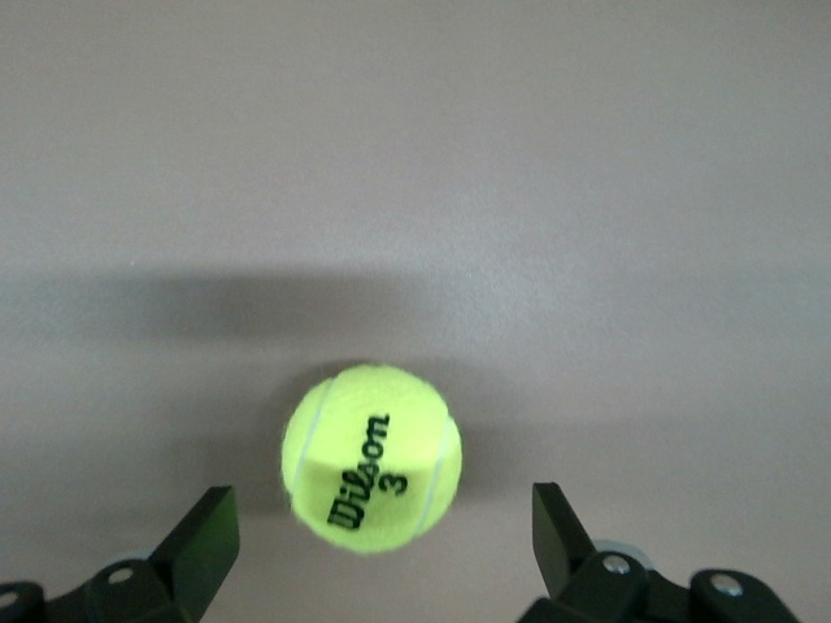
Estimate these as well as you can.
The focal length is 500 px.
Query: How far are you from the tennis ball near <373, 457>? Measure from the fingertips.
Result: ~0.5 inches
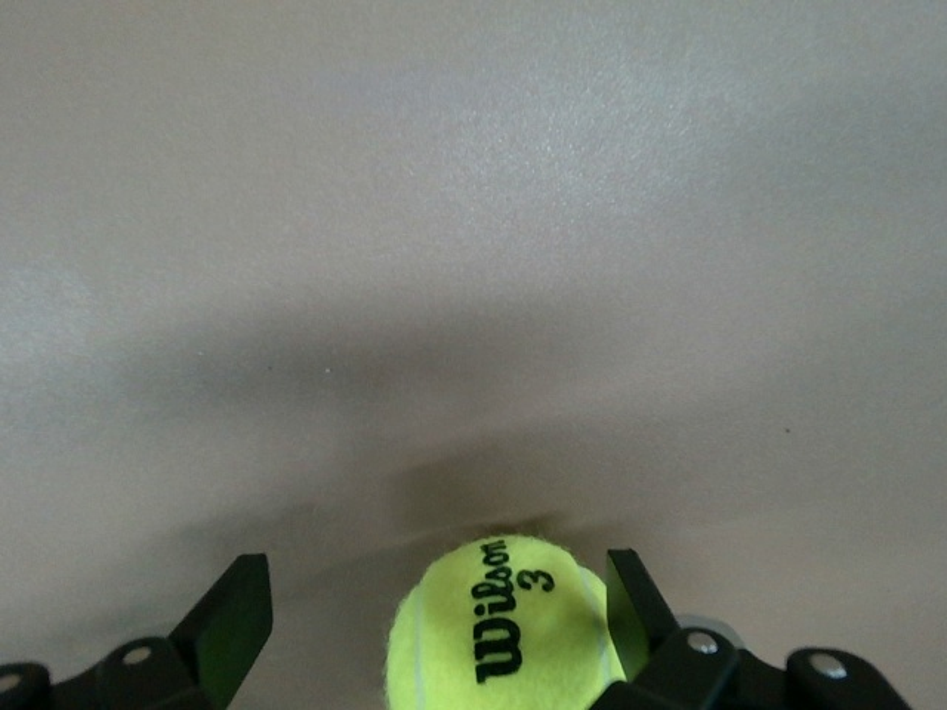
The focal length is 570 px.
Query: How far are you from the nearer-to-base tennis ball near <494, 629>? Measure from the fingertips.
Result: ~1.4 inches
